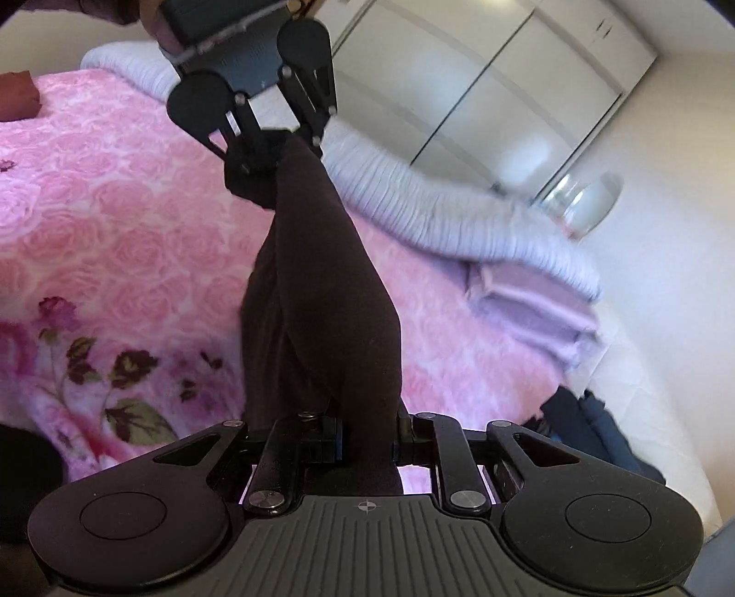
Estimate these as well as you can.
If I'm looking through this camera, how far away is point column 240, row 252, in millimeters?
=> Approximately 522 millimeters
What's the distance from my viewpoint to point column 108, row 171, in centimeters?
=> Approximately 46 centimeters
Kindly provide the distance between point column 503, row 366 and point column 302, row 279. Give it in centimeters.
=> Approximately 75 centimeters
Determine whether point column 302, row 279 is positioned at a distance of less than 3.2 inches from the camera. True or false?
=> False
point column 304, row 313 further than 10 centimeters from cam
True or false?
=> True
